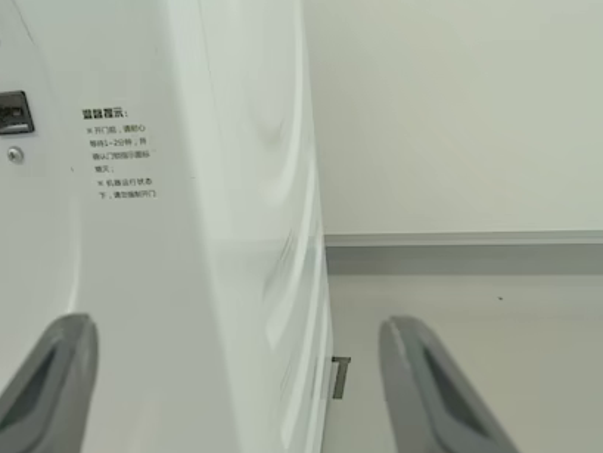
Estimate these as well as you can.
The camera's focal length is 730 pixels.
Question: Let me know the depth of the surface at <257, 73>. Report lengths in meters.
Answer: Approximately 0.453 meters

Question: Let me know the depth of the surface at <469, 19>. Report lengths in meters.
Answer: Approximately 0.840 meters

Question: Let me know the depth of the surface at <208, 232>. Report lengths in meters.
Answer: Approximately 0.334 meters

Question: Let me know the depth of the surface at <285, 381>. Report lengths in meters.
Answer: Approximately 0.524 meters

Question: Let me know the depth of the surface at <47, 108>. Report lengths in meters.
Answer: Approximately 0.322 meters

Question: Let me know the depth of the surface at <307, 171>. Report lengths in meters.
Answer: Approximately 0.666 meters

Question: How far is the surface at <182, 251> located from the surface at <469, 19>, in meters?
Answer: Approximately 0.606 meters

